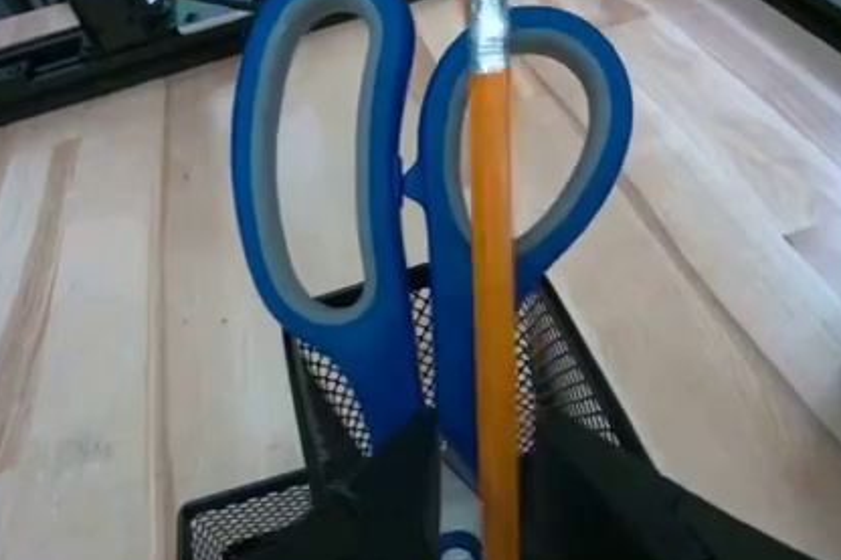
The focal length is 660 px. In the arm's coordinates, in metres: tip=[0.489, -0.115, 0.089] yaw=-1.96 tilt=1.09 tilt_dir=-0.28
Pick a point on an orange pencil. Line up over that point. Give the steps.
Orange pencil: pixel (494, 275)
Where the gripper would land: (497, 440)
Error right in the picture ~ 0.004 m
Error up in the picture ~ 0.014 m
Picture right, in the arm's axes = (cos(yaw), sin(yaw)) = (cos(-1.96), sin(-1.96)) = (-0.379, -0.925)
Picture up, in the arm's axes = (-sin(yaw), cos(yaw)) = (0.925, -0.379)
Move = error right * picture right + error up * picture up = 0.004 * (-0.379, -0.925) + 0.014 * (0.925, -0.379) = (0.011, -0.009) m
Target = tip + move = (0.489, -0.115) + (0.011, -0.009) = (0.500, -0.124) m
Distance to move = sqrt(0.011**2 + (-0.009)**2) = 0.014 m
Lined up already (within 0.02 m)? 0.014 < 0.02, so yes
